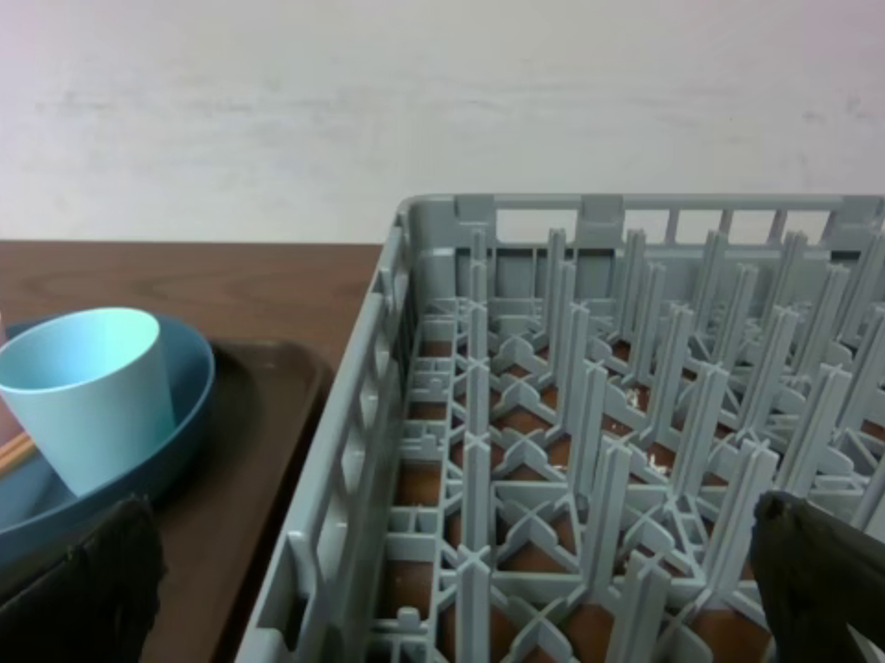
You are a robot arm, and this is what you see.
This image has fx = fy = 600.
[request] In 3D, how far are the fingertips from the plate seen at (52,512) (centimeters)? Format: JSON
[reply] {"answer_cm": 23}
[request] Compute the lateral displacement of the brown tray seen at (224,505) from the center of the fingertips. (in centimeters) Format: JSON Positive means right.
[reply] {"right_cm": -12}
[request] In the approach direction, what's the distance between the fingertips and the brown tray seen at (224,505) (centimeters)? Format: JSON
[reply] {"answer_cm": 18}
